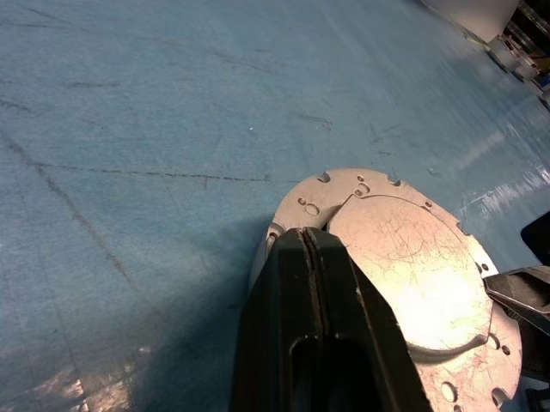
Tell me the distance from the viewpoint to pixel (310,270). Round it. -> 3 in
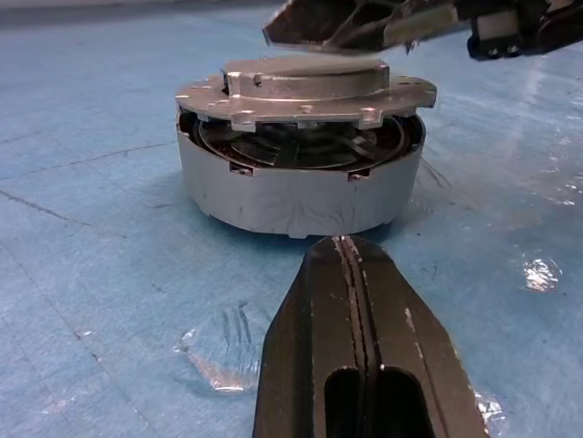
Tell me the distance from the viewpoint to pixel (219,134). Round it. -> 5 in
